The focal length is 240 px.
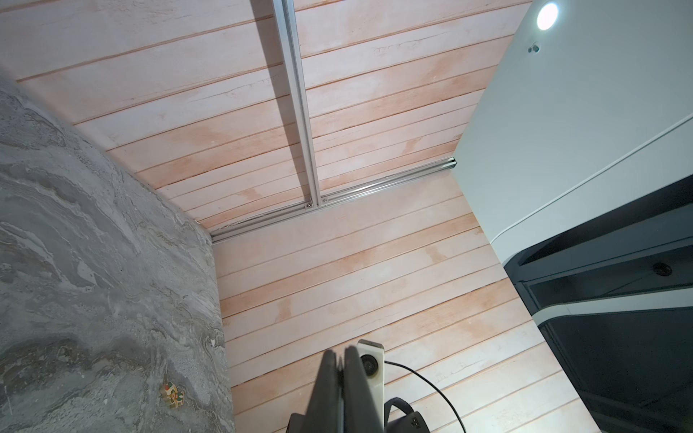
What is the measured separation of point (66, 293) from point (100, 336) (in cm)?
7.1

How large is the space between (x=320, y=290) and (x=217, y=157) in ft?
1.59

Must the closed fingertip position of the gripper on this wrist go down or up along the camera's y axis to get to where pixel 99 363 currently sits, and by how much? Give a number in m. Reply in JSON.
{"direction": "down", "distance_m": 0.123}

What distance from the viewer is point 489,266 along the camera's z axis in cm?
84.6

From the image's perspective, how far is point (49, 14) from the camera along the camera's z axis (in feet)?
1.00

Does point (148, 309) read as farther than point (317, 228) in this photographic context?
No

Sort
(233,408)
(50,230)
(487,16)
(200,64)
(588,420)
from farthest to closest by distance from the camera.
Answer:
(588,420)
(233,408)
(487,16)
(200,64)
(50,230)

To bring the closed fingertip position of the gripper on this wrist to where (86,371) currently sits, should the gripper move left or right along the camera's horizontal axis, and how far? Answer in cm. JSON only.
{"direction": "left", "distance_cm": 31.6}

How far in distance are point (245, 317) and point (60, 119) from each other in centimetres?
60.7

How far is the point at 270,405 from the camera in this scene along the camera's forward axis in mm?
697

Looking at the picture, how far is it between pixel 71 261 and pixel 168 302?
20.2 centimetres

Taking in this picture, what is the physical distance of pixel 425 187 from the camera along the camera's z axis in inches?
37.48

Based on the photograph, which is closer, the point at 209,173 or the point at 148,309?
the point at 148,309

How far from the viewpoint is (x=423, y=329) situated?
30.56 inches

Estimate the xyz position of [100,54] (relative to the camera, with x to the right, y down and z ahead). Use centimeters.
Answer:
(-34.9, -23.3, 35.5)

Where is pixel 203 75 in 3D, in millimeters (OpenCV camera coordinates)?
(-240, -246, 431)

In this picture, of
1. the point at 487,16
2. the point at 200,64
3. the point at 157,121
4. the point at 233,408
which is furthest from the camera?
the point at 233,408

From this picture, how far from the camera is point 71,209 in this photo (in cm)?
34.5

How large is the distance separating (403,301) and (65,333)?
75.8 centimetres

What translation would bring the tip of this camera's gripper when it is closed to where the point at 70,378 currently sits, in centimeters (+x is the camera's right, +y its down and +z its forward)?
(-31.4, 11.9, 18.9)

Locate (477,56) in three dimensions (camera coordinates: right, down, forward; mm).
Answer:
(351, -395, 612)

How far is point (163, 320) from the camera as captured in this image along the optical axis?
46.7cm

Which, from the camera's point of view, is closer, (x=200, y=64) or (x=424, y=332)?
(x=200, y=64)

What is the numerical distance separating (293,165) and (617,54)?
131.6cm

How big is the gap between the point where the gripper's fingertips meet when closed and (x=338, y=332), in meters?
0.73

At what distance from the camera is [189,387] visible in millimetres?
486

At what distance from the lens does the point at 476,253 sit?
0.86 meters
